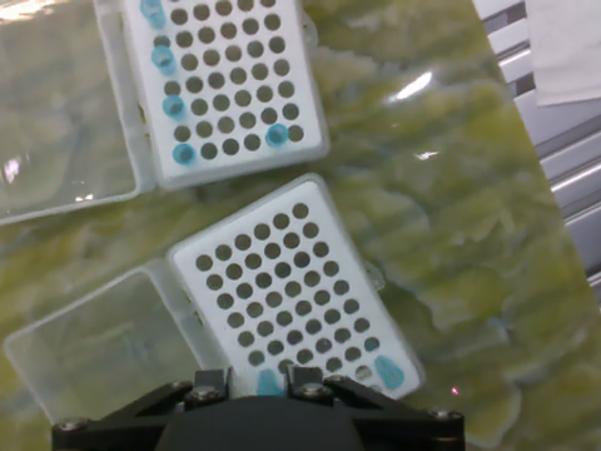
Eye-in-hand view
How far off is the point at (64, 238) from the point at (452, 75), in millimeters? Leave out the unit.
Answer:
242
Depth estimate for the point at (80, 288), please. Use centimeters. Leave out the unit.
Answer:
31.9
